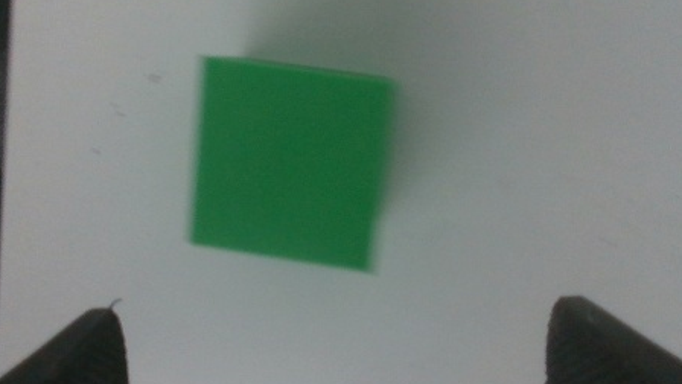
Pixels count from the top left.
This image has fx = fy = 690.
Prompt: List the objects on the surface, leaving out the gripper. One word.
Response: Cube

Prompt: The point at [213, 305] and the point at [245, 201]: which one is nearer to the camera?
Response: the point at [245, 201]

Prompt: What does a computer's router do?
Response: Directs data between networks

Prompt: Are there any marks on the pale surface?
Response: Yes, it has a few small, faint dark marks, mostly near the left side.

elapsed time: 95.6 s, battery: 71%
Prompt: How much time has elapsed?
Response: The elapsed time is 95.6 s.

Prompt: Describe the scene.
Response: A green cube sits on a pale grey surface, seen from above. Two dark gripper fingers show at the bottom corners, and the image is slightly blurry.

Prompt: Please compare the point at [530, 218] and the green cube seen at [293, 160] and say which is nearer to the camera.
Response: the green cube seen at [293, 160]

